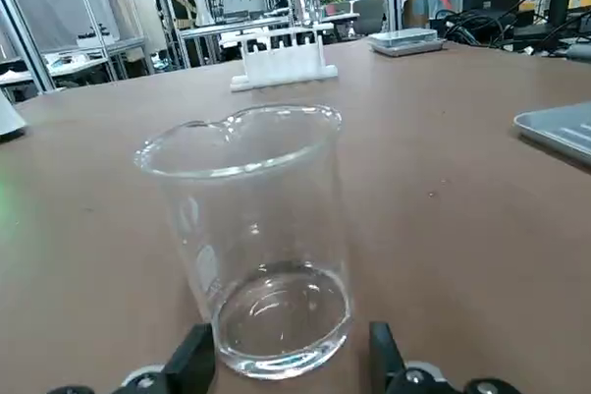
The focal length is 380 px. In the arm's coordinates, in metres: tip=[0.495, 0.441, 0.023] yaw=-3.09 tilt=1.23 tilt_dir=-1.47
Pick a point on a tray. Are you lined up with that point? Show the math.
Tray: pixel (587, 131)
Where the gripper would land if lowered straight down: (300, 359)
Gap right in the image ≈ 0.255 m
Gap up in the image ≈ 0.220 m
Image right, in the arm's axes = (cos(yaw), sin(yaw)) = (cos(-3.09), sin(-3.09)) = (-0.999, -0.052)
Image up, in the arm's axes = (-sin(yaw), cos(yaw)) = (0.052, -0.999)
Move = gap right * image right + gap up * image up = 0.255 * (-0.999, -0.052) + 0.220 * (0.052, -0.999) = (-0.243, -0.233) m
New position = tip + move = (0.495, 0.441) + (-0.243, -0.233) = (0.252, 0.208) m
Distance to move = sqrt((-0.243)^2 + (-0.233)^2) = 0.337 m
Lined up (within 0.02 m)? 0.337 >= 0.02, so no
